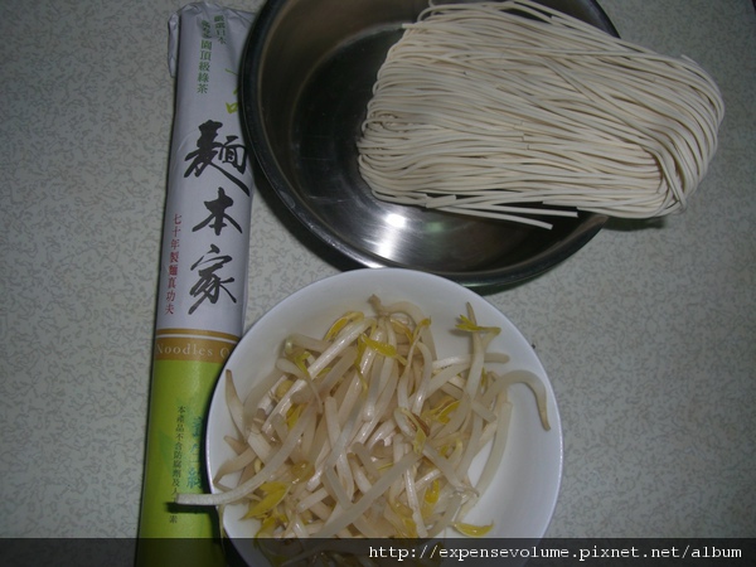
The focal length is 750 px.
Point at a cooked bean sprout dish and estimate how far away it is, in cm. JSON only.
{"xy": [371, 430], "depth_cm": 27.5}
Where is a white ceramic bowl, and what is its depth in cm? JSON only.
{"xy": [444, 309], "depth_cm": 28.6}
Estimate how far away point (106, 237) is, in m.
0.342
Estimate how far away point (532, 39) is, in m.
0.331
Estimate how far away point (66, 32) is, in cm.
36.4
